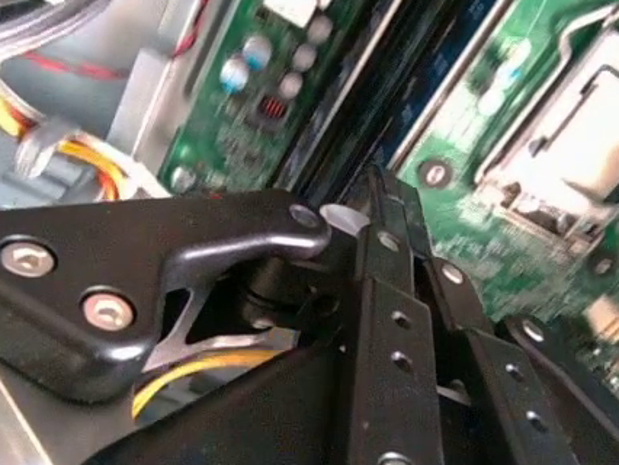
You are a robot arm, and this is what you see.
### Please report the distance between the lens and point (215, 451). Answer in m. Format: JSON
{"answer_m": 0.066}

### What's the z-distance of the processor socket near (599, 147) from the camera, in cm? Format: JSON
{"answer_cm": 17.9}

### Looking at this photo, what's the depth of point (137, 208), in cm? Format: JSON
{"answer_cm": 9.8}

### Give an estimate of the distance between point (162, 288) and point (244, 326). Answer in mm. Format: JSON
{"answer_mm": 33}

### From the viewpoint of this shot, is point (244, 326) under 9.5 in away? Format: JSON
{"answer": true}

